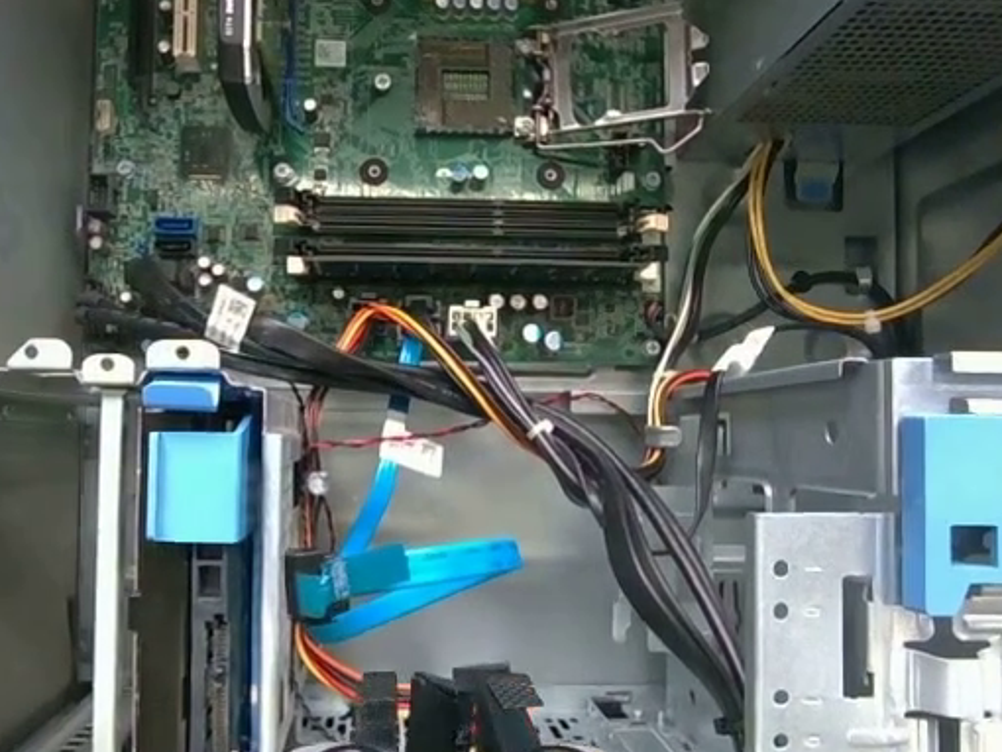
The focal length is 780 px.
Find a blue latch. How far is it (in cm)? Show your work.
Location: (959, 458)
Endpoints: (961, 415), (961, 603)
Apparent size = 603 − 415 = 188 px
Real size ≈ 4.2 cm
Depth = focal length × real size ÷ apparent size = 780 × 4.2 ÷ 188 = 17.4 cm
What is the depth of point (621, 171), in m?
0.329
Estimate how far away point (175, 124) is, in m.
0.328
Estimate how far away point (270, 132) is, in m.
0.327
